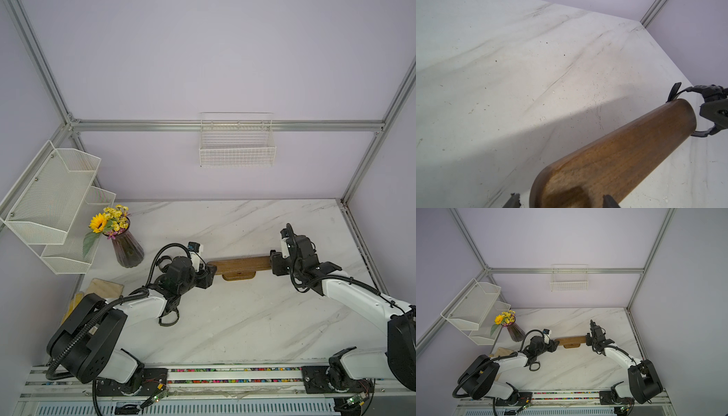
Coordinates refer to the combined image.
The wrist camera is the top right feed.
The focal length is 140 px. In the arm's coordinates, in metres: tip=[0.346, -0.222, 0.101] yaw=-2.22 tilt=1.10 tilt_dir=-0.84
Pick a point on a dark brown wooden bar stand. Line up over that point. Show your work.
Dark brown wooden bar stand: pixel (616, 155)
Spot straight below the gripper: (563, 203)
Offset right in the image: about 0.048 m
Offset up in the image: about 0.036 m
Image right, in the arm's axes = (cos(yaw), sin(yaw)) = (cos(-2.22), sin(-2.22)) = (-0.605, -0.797)
Image up, in the arm's axes = (-sin(yaw), cos(yaw)) = (0.797, -0.605)
Move = offset right * image right + offset up * image up = 0.048 * (-0.605, -0.797) + 0.036 * (0.797, -0.605) = (0.000, -0.060) m
Goal = tip + move = (0.346, -0.222) + (0.000, -0.060) = (0.346, -0.282) m
Length of the move = sqrt(0.000^2 + (-0.060)^2) = 0.060 m
Lined up before the move (within 0.02 m)? 0.060 >= 0.02, so no
